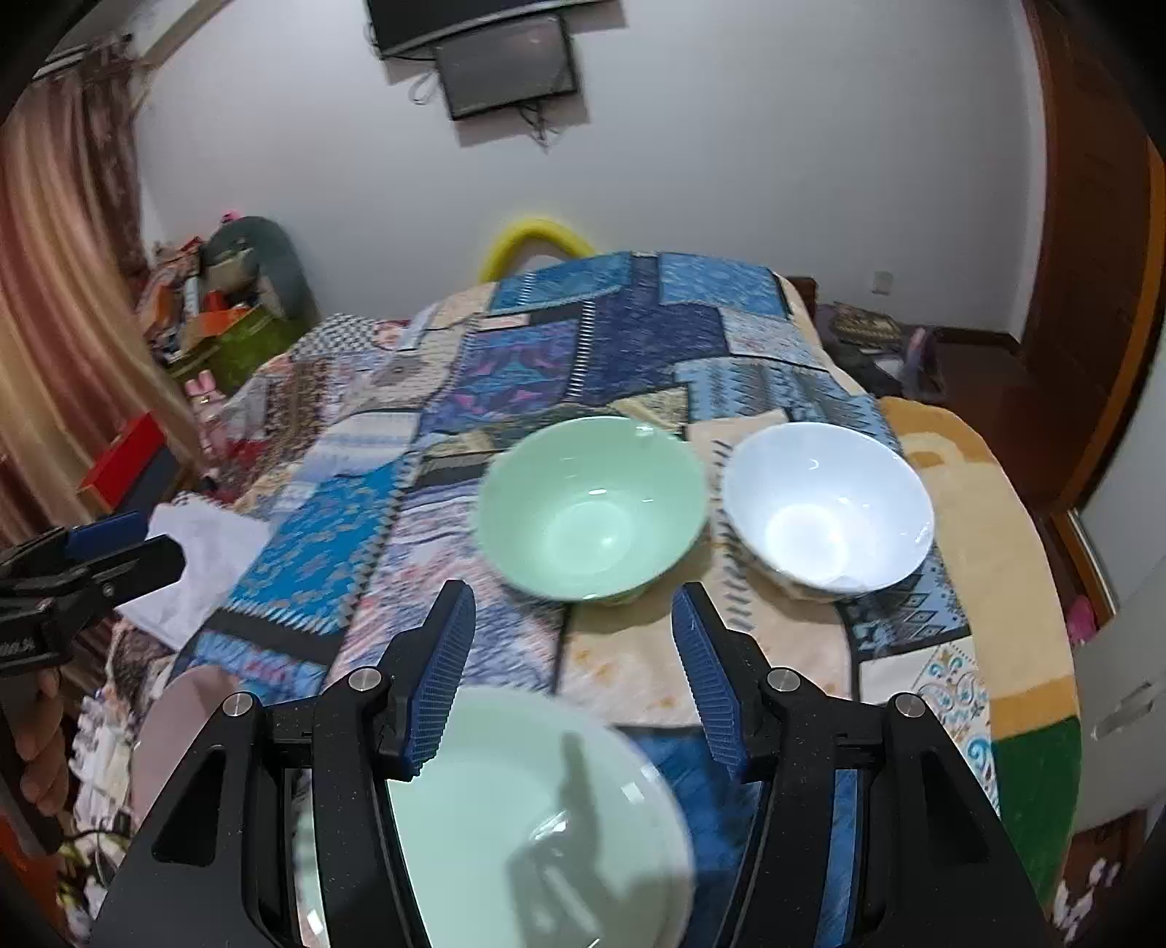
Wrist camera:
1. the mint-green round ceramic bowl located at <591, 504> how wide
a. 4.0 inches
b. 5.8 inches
b
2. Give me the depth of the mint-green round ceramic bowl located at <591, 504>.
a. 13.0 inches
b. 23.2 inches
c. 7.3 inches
a
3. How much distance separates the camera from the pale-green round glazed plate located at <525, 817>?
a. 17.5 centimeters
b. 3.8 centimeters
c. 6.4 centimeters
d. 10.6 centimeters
a
